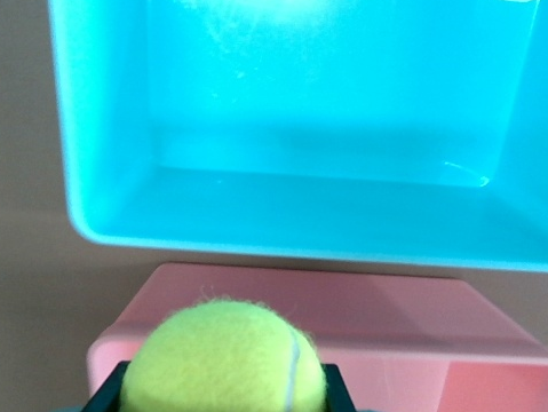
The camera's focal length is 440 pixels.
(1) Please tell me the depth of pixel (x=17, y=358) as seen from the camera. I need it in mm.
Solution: It's roughly 325 mm from the lens.
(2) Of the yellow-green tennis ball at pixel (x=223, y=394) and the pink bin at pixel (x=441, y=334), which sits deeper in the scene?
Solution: It would be the pink bin.
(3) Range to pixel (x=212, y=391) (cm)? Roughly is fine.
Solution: Close to 11 cm.
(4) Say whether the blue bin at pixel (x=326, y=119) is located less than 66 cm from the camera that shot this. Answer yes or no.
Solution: Yes.
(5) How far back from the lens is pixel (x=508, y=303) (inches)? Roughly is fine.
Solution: Its depth is about 13 in.
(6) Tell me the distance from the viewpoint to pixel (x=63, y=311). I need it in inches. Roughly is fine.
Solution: I'd say 12 in.
